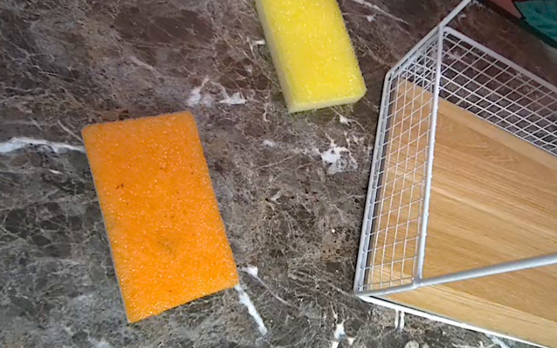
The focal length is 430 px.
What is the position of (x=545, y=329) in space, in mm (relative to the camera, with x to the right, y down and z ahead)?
(250, 137, 368)

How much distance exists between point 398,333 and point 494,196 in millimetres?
162

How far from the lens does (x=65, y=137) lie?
0.303 m

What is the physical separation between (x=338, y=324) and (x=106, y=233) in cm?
17.1

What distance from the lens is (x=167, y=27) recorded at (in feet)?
1.143

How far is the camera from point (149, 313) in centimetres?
27.0

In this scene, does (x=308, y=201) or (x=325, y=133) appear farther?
(x=325, y=133)

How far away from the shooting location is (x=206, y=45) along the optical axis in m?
0.354

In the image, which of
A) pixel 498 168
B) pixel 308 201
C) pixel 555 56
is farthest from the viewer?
pixel 555 56

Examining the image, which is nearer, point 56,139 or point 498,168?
point 56,139

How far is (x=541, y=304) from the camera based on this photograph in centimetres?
37.5

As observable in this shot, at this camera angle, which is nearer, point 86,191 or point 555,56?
point 86,191

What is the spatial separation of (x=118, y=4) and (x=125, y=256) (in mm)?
177

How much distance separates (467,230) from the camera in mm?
371

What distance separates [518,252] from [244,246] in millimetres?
262

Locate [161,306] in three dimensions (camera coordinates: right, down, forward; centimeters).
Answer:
(-6.9, 7.5, 27.2)

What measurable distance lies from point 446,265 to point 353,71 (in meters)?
0.176

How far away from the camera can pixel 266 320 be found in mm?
305

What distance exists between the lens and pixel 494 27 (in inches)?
19.15

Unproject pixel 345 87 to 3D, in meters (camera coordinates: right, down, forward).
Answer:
(0.058, -0.068, 0.362)

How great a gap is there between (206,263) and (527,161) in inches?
13.46

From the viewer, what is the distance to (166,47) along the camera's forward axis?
13.50 inches

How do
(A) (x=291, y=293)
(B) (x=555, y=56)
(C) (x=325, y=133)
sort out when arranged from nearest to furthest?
(A) (x=291, y=293) < (C) (x=325, y=133) < (B) (x=555, y=56)
